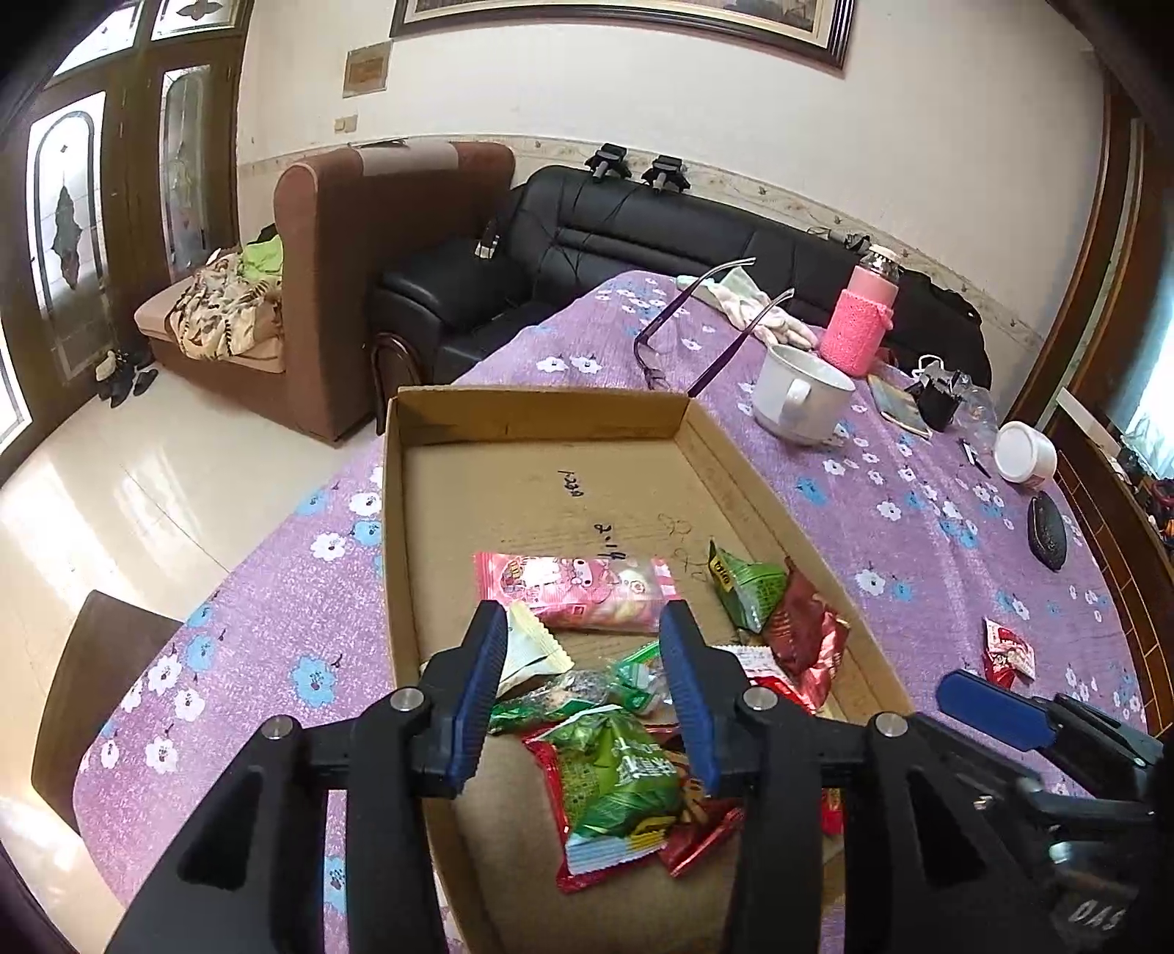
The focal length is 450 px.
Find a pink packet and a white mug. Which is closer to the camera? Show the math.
Pink packet: pixel (580, 591), depth ~ 19.2 cm
White mug: pixel (800, 391), depth ~ 30.3 cm
Depths: 19.2 < 30.3
Closer: pink packet
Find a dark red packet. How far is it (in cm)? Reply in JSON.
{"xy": [803, 635], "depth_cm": 16.5}
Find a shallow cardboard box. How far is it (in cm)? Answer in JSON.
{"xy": [542, 405], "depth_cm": 28.0}
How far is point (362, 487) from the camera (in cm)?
24.0
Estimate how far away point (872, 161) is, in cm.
104.3
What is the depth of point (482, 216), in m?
1.423
